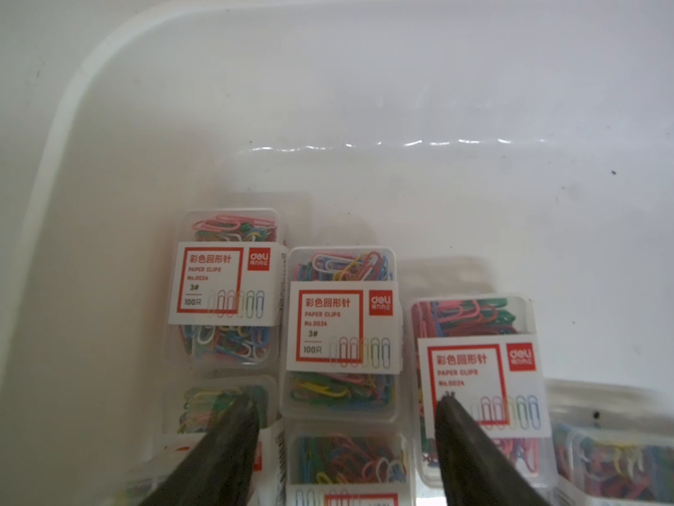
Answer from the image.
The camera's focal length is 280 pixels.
> What's the distance to the spot at pixel column 178, row 365 from the camera position (cm)?
about 14 cm
> does the spot at pixel column 214, row 72 exceed 28 cm in distance from the camera
(Y/N)
N
> Checking: how far is the spot at pixel column 178, row 365 from the paper clips at column 341, row 333 (cm)?
about 9 cm
